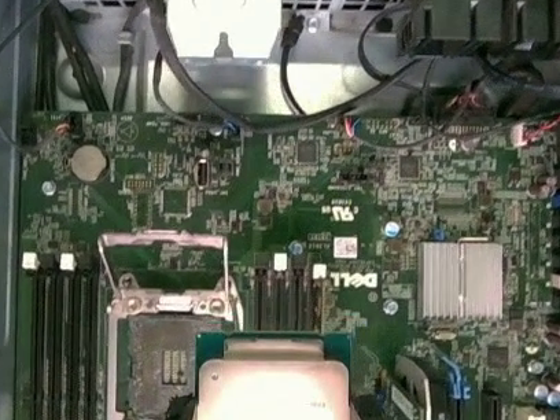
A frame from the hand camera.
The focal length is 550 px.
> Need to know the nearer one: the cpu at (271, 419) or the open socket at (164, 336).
the cpu
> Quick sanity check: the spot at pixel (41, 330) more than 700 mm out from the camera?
no
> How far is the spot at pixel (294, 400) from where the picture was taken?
152 mm
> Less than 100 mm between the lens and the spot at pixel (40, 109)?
no
